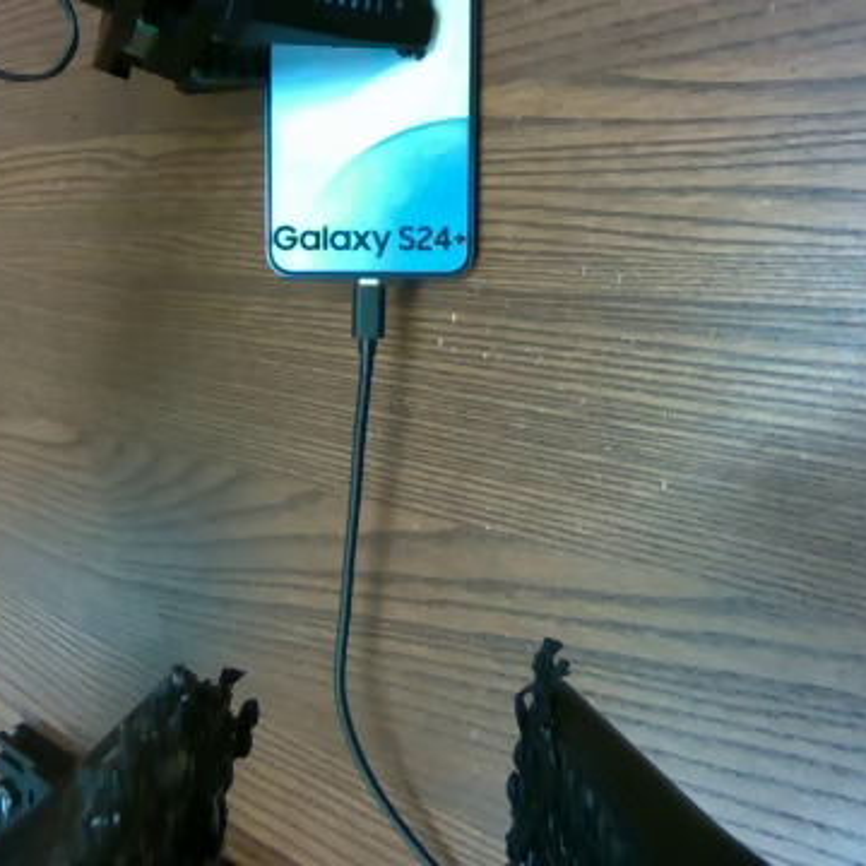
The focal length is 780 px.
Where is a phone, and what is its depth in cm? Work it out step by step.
Pixel: (371, 109)
Endpoints: (268, 138), (475, 138)
Apparent size = 475 - 268 = 207 px
Actual size: about 7.7 cm
Depth = focal length * actual size / apparent size = 780 * 7.7 / 207 = 29.0 cm
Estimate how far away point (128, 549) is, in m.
0.433
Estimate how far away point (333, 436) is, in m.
0.339
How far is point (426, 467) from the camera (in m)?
0.312
